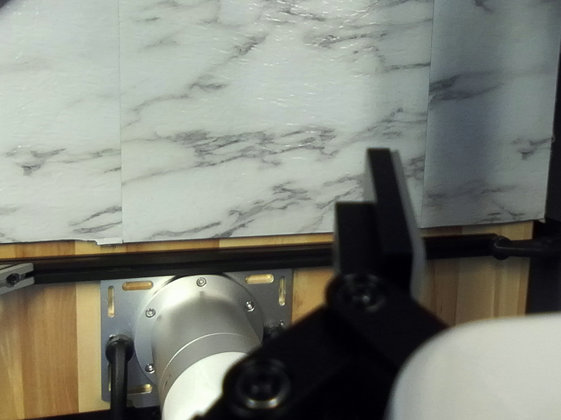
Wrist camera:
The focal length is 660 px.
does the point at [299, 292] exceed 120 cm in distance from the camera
no
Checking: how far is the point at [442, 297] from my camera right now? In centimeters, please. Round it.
about 73 cm
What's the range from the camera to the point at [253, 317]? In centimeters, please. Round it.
about 57 cm
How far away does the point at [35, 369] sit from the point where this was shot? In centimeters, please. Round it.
about 64 cm
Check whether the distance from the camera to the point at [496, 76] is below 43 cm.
no
